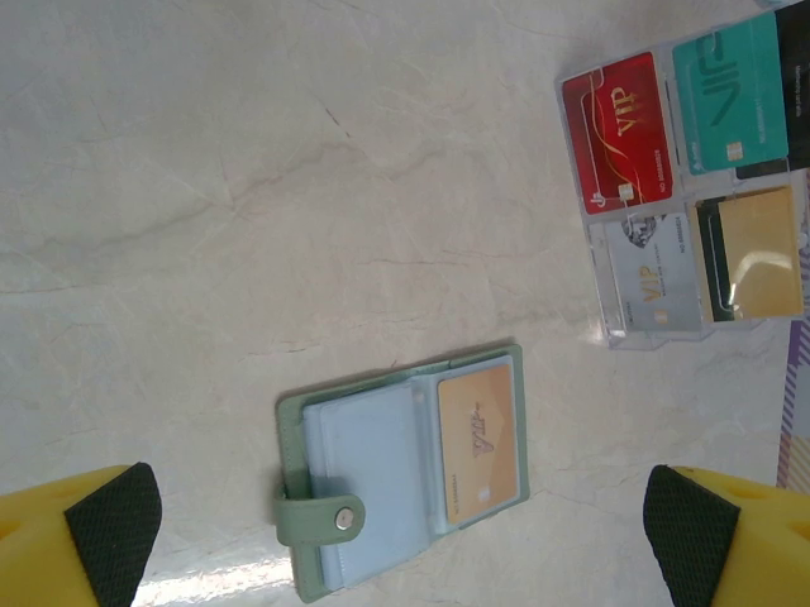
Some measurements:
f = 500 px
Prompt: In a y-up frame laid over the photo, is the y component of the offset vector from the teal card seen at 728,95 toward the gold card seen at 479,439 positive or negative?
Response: negative

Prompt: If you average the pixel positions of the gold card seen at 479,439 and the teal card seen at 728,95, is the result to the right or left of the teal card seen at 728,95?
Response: left

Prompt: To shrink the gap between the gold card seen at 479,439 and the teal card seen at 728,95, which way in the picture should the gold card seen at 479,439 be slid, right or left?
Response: right

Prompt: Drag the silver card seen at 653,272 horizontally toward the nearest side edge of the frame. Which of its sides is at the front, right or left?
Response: right

